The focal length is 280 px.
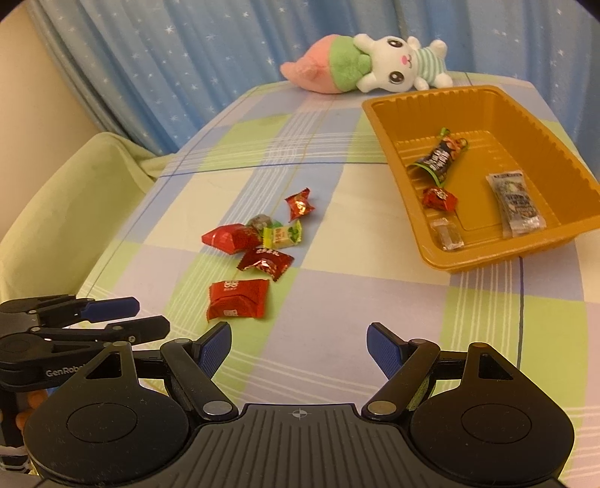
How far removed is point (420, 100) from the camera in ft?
1.01

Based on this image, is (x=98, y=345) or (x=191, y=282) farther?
(x=191, y=282)

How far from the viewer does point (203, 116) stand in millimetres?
971

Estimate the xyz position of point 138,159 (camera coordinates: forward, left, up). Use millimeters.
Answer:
(1184, 809, 504)

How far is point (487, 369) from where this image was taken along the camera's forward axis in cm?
7.2

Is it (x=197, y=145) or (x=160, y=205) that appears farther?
(x=197, y=145)

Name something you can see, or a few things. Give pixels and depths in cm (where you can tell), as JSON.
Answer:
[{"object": "big red packet", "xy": [237, 298], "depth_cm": 26.0}, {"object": "dark packet", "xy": [439, 160], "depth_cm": 28.3}, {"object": "pink-and-green bunny plush", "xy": [368, 66], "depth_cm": 43.4}, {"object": "orange tray", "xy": [390, 158], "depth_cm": 24.4}, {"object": "pale green covered seat", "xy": [56, 210]}, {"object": "clear grey packet", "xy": [516, 203]}]

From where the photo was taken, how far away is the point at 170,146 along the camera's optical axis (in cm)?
120.1

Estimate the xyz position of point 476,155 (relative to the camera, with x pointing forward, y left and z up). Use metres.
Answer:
(0.294, -0.231, 0.136)

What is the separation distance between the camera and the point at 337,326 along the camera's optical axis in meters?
0.24

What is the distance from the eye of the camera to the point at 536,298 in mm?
180

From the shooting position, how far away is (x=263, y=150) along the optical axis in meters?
0.46

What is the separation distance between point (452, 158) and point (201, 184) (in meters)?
0.40

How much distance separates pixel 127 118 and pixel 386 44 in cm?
125.7

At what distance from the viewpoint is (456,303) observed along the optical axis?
210 millimetres

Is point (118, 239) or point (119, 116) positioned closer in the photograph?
point (118, 239)

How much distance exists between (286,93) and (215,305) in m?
0.58

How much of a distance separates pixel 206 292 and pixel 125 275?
0.19m
